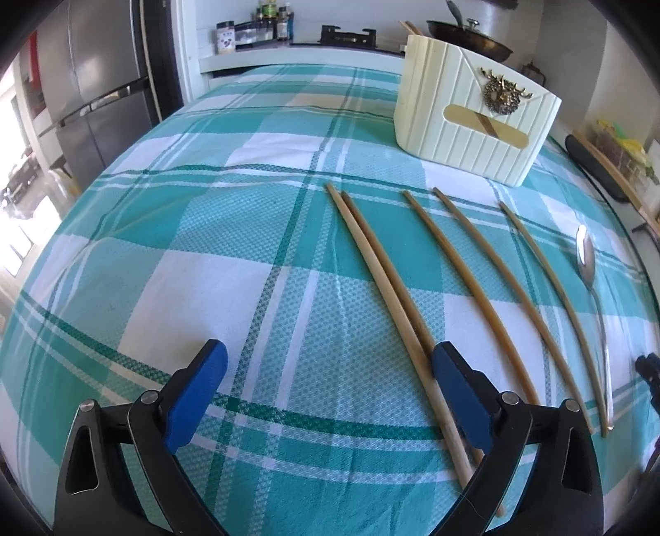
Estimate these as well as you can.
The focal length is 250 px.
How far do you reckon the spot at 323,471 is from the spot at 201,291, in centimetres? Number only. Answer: 10.9
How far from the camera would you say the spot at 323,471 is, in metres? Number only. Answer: 0.083
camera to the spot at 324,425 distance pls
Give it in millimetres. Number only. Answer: 95
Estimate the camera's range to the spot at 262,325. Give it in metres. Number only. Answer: 0.120
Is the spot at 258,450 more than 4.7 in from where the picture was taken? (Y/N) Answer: N
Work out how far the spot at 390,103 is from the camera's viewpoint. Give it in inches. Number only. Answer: 12.9
